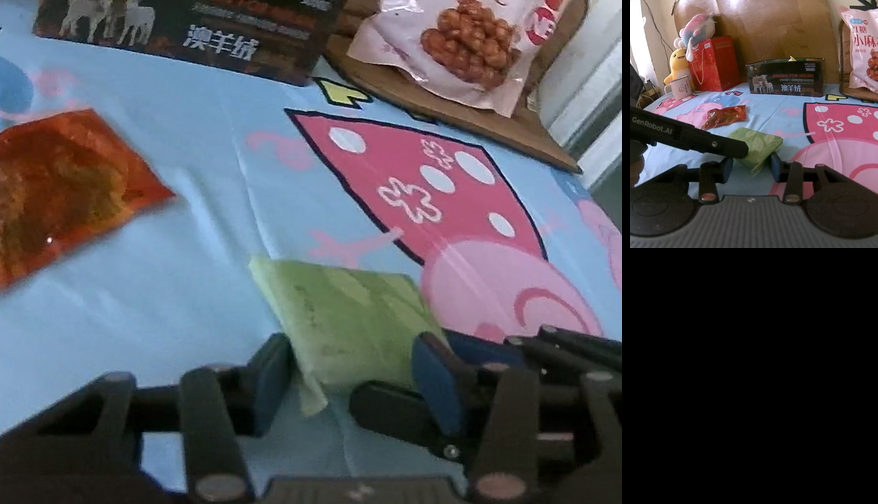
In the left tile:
camera to the dark open box located at [197, 4] distance pls -> 25.9 centimeters
For this image, determine the depth of the orange-red snack packet located at [38, 194]. -> 15.1 centimeters
Give the depth of the spot at pixel [111, 320] relative to the camera. -> 14.8 centimeters
Which is farther out, the green leaf-print packet located at [349, 321] or the cartoon bedsheet located at [197, 258]? -> the cartoon bedsheet
Determine the distance from the green leaf-print packet located at [349, 321] to the dark open box located at [197, 4]. -> 22.0 centimeters
If I'm looking through this camera, how far away is the spot at pixel [353, 109]? -> 33.9 centimeters
Let me know the depth of the spot at pixel [194, 283]. -> 17.3 centimeters
Tell me the distance from the camera to the spot at pixel [427, 106]. -> 39.0 centimeters
